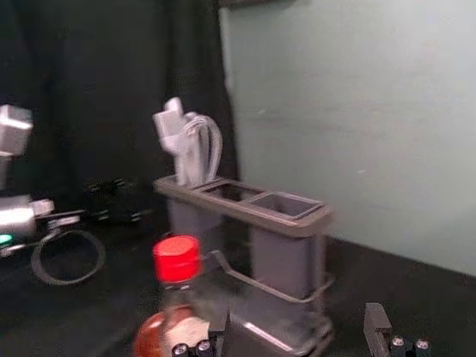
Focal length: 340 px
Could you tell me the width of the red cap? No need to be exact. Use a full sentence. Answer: The red cap is approximately 0.03 m in width.
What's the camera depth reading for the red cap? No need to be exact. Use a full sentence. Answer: From the lens, the red cap is about 0.23 m away.
